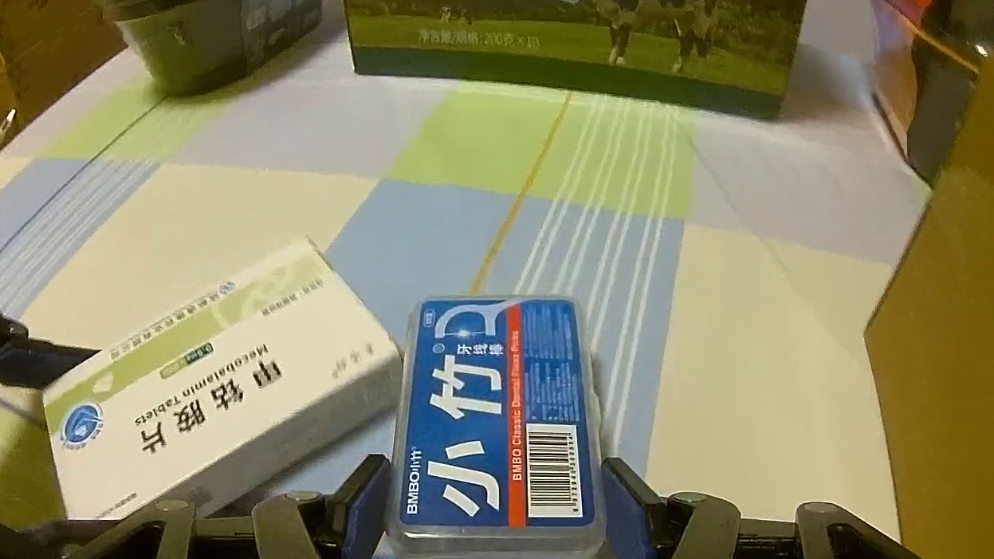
open gripper how much for the blue label at column 497, row 450?
I'd say 4.3 cm.

Which one is closer up, the blue label at column 497, row 450 or the white-and-green carton at column 272, row 364?
It's the blue label.

